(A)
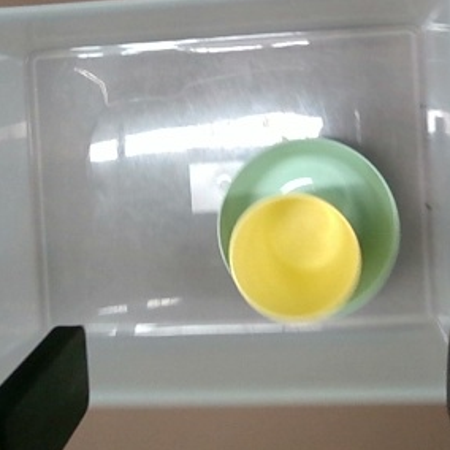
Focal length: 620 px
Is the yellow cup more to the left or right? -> right
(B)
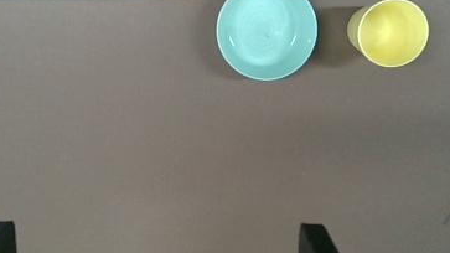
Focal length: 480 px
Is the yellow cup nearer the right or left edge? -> right
